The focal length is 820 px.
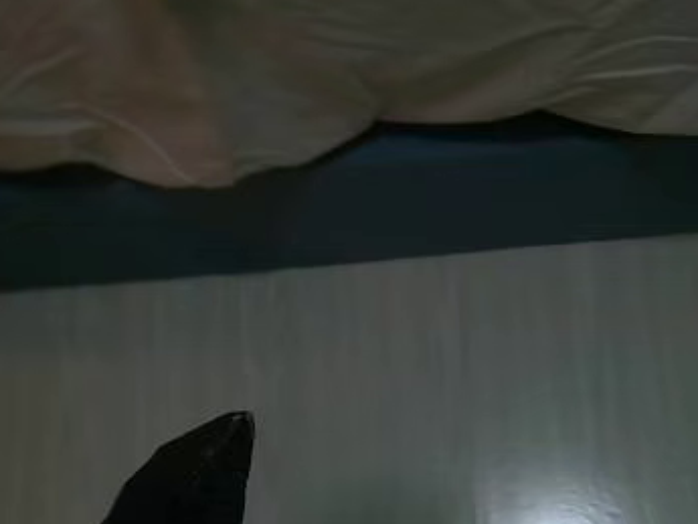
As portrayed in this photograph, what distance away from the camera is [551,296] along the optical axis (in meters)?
0.738

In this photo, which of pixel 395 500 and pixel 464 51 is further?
pixel 395 500

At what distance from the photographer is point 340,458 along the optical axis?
0.695 meters

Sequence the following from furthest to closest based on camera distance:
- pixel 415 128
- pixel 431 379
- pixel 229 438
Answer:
pixel 431 379 → pixel 415 128 → pixel 229 438

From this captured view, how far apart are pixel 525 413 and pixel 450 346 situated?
0.295 feet

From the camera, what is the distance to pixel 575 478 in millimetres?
666

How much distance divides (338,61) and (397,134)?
0.106 meters

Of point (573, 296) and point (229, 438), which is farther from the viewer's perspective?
point (573, 296)

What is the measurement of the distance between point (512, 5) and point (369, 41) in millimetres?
87

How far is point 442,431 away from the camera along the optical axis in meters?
0.695

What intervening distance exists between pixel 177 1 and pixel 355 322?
0.360 meters

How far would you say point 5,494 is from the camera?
72.6 cm

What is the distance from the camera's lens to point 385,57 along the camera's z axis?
511 millimetres

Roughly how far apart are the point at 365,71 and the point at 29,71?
19.8cm

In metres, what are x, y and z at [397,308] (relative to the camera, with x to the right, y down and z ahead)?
(0.045, 0.043, 0.748)

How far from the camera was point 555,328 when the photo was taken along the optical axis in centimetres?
72.4

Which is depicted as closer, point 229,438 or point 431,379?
point 229,438

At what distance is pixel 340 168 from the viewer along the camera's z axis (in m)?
0.622

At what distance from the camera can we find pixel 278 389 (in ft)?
2.385

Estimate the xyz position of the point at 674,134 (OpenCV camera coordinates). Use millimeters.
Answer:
(238, -93, 584)

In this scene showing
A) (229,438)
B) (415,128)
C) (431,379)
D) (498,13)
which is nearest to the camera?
(229,438)

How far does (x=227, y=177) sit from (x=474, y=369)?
27.6 centimetres

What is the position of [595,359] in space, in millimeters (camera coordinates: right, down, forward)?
(220, 86, 708)
